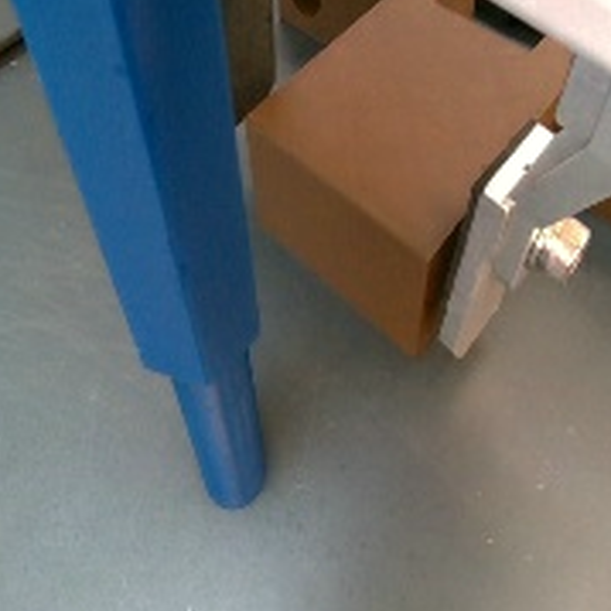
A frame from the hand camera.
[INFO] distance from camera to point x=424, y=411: 13.4cm
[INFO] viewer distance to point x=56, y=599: 11.5cm
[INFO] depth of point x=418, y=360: 14.1cm
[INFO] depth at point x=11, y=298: 15.6cm
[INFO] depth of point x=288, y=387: 13.8cm
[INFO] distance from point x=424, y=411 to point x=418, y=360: 1.1cm
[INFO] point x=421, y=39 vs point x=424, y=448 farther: Point x=421, y=39
